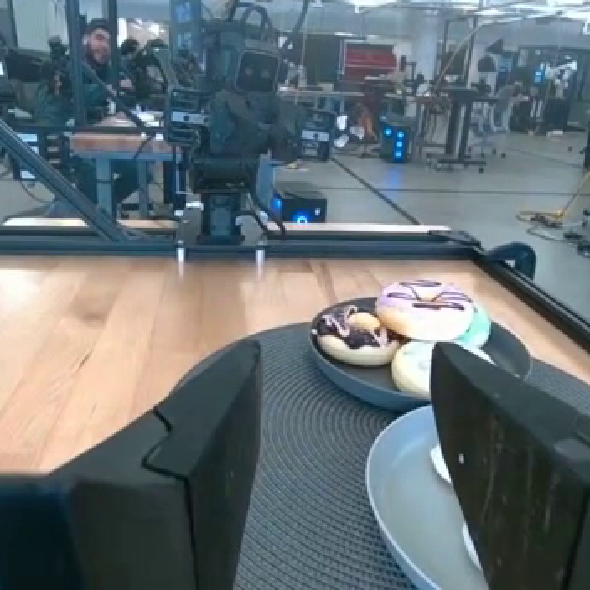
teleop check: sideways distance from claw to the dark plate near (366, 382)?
1.8 inches to the right.

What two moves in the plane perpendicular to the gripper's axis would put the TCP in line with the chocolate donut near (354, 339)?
1.7 inches to the right, 5.9 inches down.

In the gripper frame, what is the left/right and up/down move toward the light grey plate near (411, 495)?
2.5 inches to the right, 7.1 inches down.

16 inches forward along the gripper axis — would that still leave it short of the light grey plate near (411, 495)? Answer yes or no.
No.

